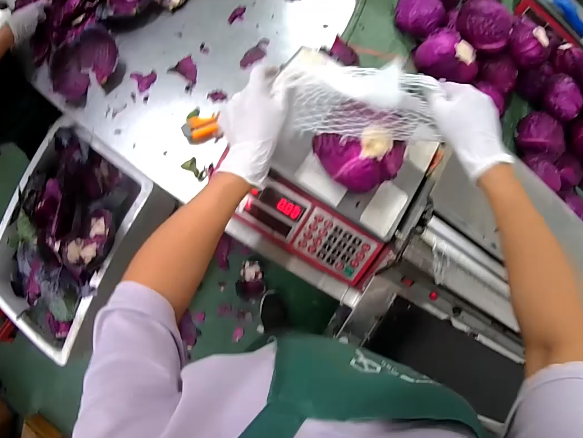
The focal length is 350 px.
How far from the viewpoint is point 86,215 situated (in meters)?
0.76

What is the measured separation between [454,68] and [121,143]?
2.094 feet

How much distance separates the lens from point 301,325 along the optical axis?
135.6 centimetres

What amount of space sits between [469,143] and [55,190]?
0.86 m

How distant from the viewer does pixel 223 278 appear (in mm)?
1324

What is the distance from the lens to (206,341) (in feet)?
4.37

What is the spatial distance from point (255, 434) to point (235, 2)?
0.76m

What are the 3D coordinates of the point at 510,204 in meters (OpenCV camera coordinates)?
(0.214, -0.016, 0.289)

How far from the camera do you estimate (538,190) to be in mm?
462

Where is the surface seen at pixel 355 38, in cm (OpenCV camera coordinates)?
(12.0, -38.2, 64.9)

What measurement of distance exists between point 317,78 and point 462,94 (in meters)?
0.17

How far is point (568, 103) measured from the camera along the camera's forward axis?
0.51 meters

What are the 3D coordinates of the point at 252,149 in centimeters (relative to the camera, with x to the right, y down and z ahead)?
(-4.6, -7.8, 38.2)

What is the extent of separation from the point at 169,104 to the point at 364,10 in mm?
455

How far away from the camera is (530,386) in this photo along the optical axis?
23.5 cm

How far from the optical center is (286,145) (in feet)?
1.62

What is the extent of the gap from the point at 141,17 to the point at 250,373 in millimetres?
725

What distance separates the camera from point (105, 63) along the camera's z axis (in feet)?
1.93
